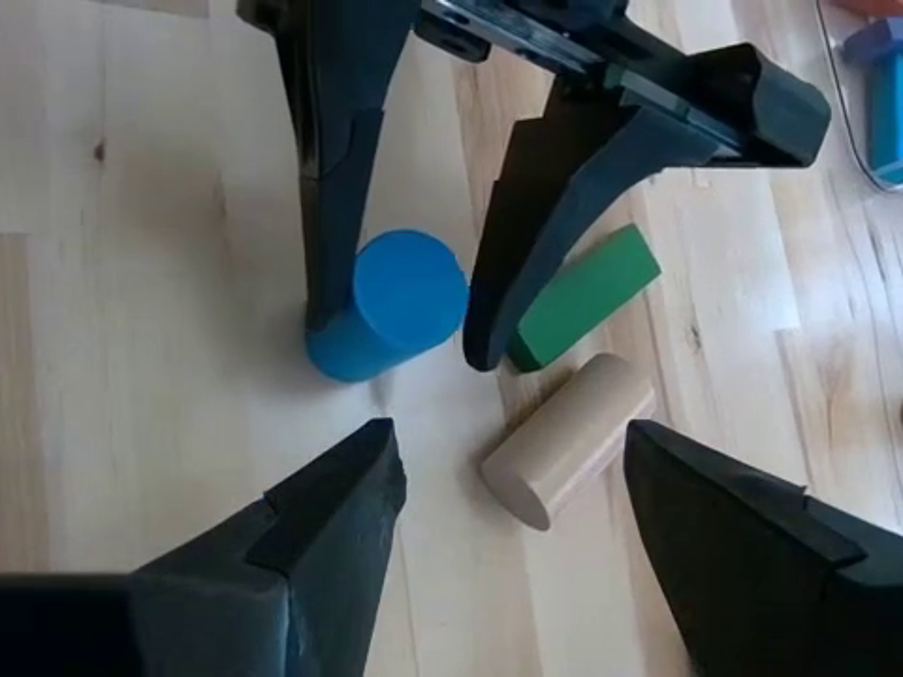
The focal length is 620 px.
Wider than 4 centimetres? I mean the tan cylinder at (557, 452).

no

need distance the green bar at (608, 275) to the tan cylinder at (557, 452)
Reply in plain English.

The distance is about 7.6 centimetres.

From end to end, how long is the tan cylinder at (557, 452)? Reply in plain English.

It's 6.4 centimetres long.

